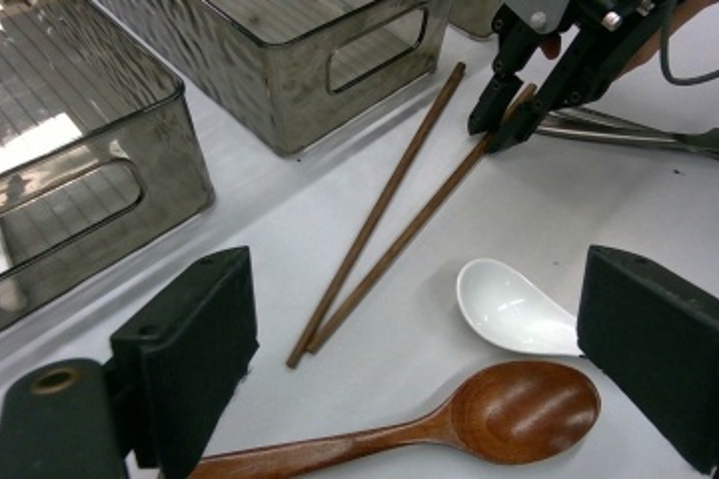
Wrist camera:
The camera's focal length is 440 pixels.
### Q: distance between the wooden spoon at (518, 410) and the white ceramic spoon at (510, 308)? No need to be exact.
5 centimeters

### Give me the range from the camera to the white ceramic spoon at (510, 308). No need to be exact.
21 centimeters

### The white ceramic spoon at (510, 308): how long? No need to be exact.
6 centimeters

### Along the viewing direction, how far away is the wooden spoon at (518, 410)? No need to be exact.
18 centimeters

